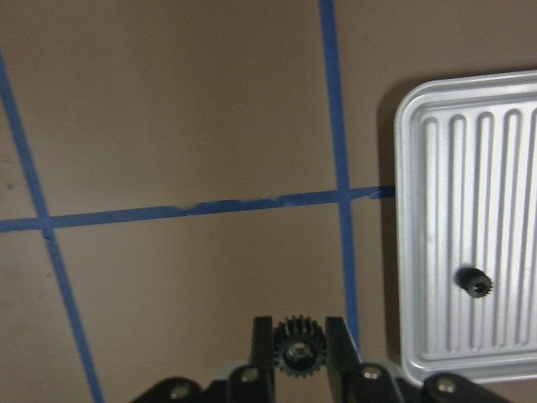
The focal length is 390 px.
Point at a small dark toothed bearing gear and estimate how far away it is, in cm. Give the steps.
Position in the image: (299, 336)
Endpoints: (300, 316), (300, 375)
Apparent size = 375 − 316 = 59 px
Actual size ≈ 2.2 cm
Depth = focal length × actual size ÷ apparent size = 390 × 2.2 ÷ 59 = 14.5 cm
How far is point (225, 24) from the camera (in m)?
0.271
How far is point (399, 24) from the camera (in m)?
0.270
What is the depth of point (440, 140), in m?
0.291
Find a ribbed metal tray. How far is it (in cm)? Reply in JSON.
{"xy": [466, 153], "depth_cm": 29.4}
